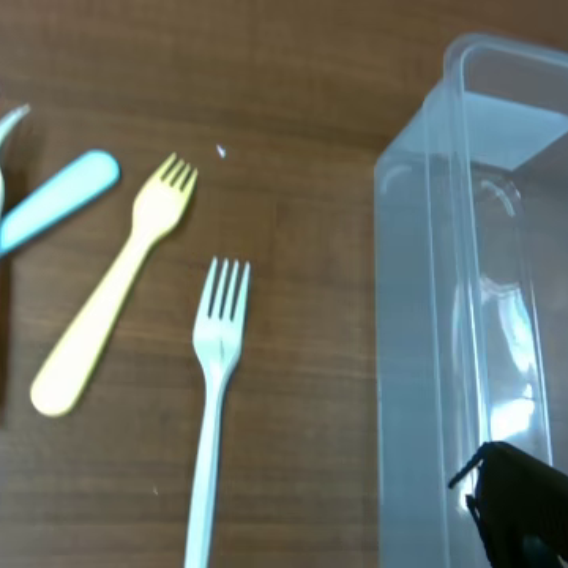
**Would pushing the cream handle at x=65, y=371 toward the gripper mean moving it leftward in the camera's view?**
No

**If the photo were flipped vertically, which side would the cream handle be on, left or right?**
Left

